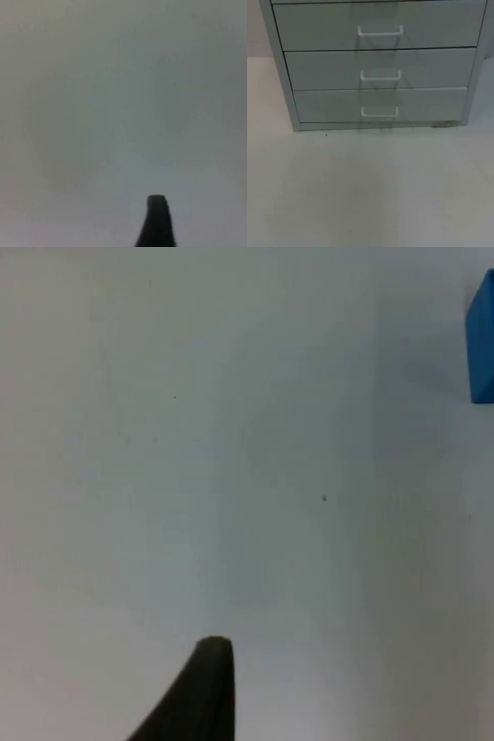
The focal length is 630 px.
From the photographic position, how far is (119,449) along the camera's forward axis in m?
0.350

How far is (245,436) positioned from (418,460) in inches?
3.64

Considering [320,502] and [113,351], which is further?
[113,351]

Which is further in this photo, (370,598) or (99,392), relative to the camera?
(99,392)

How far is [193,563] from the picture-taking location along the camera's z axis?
0.332 m

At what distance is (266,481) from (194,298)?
115 mm

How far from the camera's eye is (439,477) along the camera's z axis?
323 millimetres

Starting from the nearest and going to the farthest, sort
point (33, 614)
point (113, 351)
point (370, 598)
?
point (370, 598)
point (33, 614)
point (113, 351)

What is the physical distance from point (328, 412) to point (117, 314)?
13.5cm

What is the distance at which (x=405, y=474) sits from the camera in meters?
0.326

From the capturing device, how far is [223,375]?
0.350 meters

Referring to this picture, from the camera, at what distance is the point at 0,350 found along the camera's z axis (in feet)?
1.219

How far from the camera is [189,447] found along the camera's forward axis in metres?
0.345

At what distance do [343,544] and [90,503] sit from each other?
0.139 meters

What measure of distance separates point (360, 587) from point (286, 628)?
0.043 metres

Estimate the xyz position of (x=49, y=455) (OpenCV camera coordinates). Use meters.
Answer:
(-0.110, -0.021, 0.355)

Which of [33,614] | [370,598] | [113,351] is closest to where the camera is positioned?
[370,598]

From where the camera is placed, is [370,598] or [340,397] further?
[340,397]

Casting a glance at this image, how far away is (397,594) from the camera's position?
31.4 centimetres

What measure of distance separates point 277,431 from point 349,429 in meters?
0.039

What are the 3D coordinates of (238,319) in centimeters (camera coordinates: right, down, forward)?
(-0.5, -9.8, 35.6)

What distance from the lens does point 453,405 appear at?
0.329 meters

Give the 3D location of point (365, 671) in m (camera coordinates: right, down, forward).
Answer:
(0.059, 0.088, 0.309)
